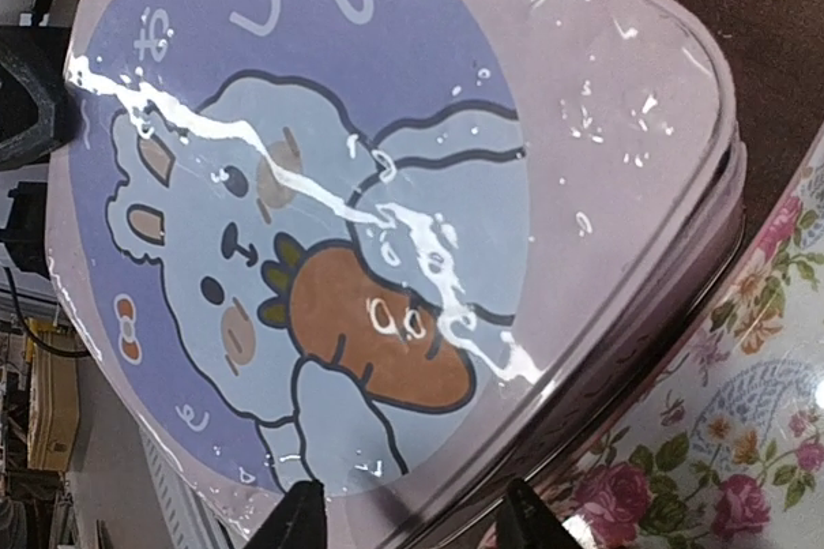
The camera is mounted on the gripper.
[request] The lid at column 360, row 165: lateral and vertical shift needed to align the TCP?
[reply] 0.010 m left, 0.066 m up
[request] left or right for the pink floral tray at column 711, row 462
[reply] right
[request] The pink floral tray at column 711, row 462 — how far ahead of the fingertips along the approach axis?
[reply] about 0.006 m
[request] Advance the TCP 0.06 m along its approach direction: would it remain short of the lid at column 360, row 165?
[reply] no
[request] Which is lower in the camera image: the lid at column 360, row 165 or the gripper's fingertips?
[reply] the gripper's fingertips
